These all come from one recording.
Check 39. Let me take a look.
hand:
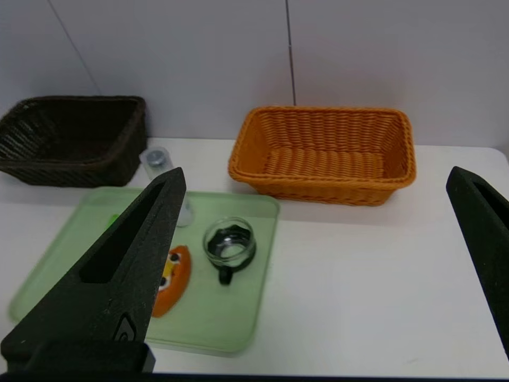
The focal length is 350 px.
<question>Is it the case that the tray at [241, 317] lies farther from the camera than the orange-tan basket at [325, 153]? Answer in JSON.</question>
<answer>{"result": false}</answer>
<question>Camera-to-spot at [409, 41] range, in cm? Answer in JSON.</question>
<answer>{"result_cm": 50.9}</answer>
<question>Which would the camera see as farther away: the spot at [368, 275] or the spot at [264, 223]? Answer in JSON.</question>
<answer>{"result": "spot at [264, 223]"}</answer>
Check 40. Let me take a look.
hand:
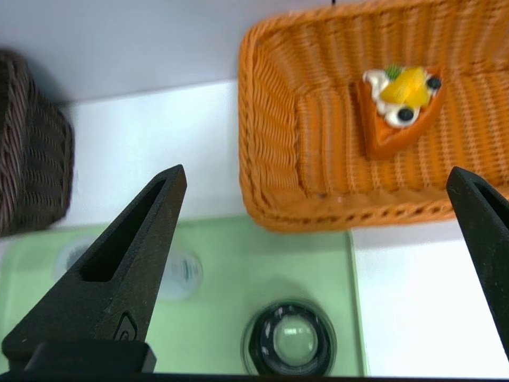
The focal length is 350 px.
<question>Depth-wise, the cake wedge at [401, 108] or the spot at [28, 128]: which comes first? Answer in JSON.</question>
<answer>{"result": "cake wedge at [401, 108]"}</answer>
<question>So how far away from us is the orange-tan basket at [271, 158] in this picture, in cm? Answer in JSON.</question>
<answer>{"result_cm": 30.9}</answer>
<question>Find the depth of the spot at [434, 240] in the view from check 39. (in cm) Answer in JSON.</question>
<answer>{"result_cm": 50.3}</answer>
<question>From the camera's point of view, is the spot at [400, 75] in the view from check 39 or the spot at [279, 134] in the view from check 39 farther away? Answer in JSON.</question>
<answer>{"result": "spot at [279, 134] in the view from check 39"}</answer>
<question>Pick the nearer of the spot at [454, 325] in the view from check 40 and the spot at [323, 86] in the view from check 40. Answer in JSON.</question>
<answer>{"result": "spot at [454, 325] in the view from check 40"}</answer>
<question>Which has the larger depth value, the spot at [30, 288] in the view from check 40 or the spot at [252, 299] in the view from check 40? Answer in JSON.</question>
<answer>{"result": "spot at [30, 288] in the view from check 40"}</answer>
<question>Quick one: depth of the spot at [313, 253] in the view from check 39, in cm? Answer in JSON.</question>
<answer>{"result_cm": 52.4}</answer>
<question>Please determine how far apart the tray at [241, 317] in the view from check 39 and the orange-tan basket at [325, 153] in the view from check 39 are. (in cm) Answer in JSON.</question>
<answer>{"result_cm": 34.9}</answer>
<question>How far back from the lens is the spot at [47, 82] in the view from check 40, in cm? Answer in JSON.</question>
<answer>{"result_cm": 41.4}</answer>
